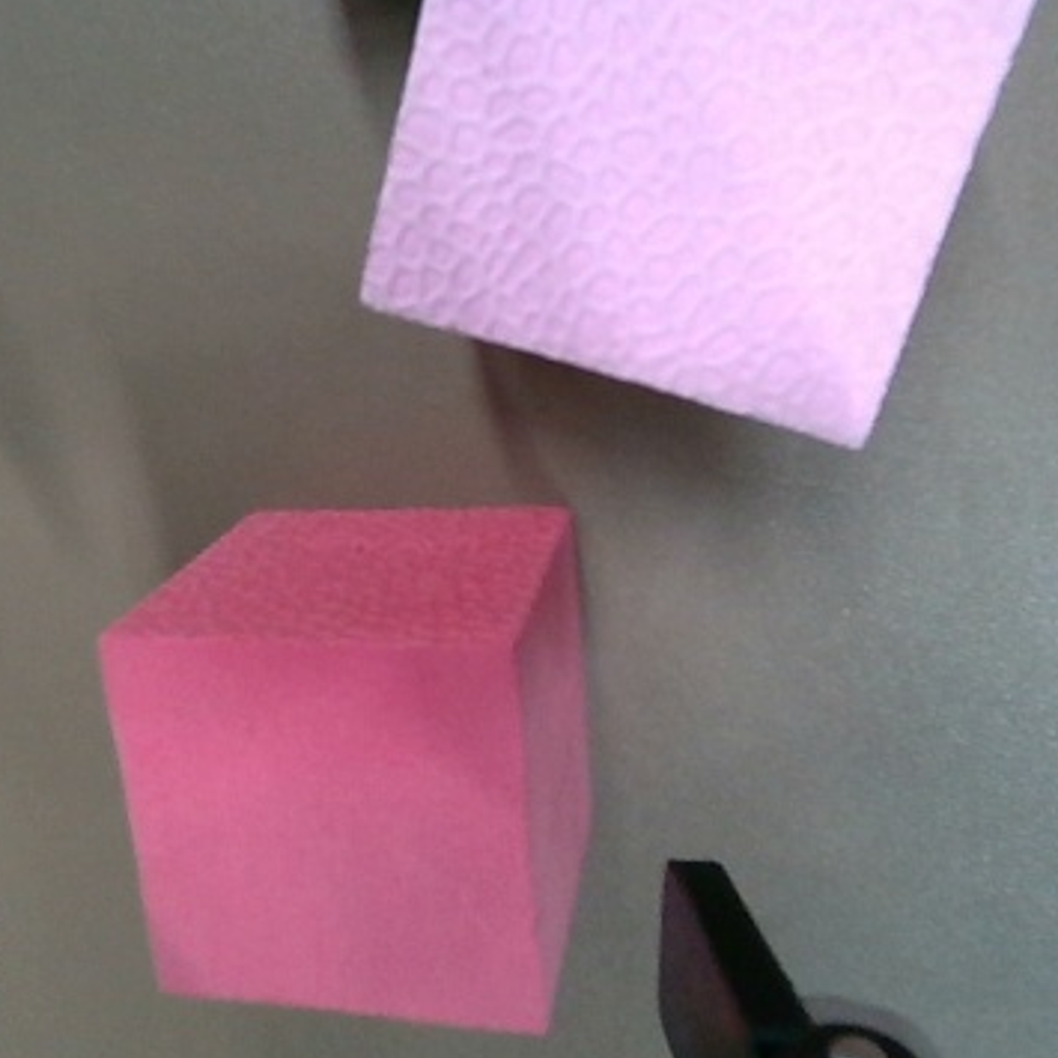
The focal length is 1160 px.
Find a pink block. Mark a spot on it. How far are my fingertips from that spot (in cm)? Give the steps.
Where the fingertips would meet: pixel (324, 917), depth ≈ 16.4 cm
Pink block: pixel (350, 692), depth ≈ 15.4 cm
Forward = object depth - fingertip depth = 15.4 - 16.4 = -1.0 cm
Right of the fingertips ≈ 0.4 cm
Down from the fingertips ≈ -3.4 cm
Straight-line distance = sqrt(forward^2 + right^2 + down^2) = sqrt((-1.0)^2 + 0.4^2 + (-3.4)^2) = 3.6 cm
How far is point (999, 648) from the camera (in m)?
0.19
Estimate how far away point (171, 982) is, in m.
0.18
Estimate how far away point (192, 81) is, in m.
0.20
